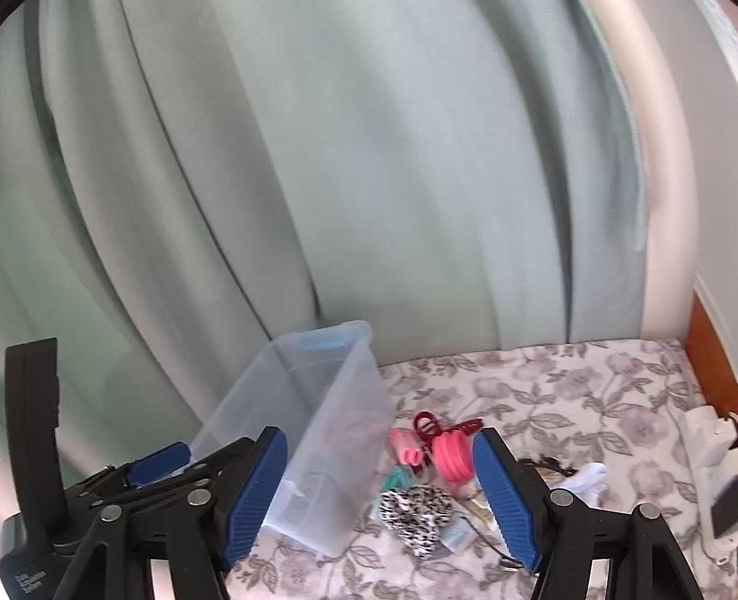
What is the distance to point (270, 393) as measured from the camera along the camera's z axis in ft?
1.648

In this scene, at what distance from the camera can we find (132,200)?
1.167 feet

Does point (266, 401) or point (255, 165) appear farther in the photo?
point (266, 401)

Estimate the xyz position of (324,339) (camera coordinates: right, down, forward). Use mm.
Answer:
(-67, 60, 494)

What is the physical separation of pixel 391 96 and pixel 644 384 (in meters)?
0.494

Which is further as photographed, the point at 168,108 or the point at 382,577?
the point at 168,108

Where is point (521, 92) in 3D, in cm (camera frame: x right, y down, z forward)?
(15.8, -22.8, 27.0)

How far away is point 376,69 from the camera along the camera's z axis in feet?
1.029

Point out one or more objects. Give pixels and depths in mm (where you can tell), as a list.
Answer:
- container (318, 395)
- floral cloth (558, 384): 402 mm
- white power strip (718, 437)

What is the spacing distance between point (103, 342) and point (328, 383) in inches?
15.11

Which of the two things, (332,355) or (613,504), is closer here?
(613,504)

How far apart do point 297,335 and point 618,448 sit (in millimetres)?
491

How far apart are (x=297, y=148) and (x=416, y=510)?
43.9 centimetres

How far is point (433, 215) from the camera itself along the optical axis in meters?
0.406

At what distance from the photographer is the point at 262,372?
0.502 meters

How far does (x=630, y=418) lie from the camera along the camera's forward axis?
295 mm

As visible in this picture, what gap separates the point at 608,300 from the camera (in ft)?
1.236

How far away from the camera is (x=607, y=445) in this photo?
0.284 meters
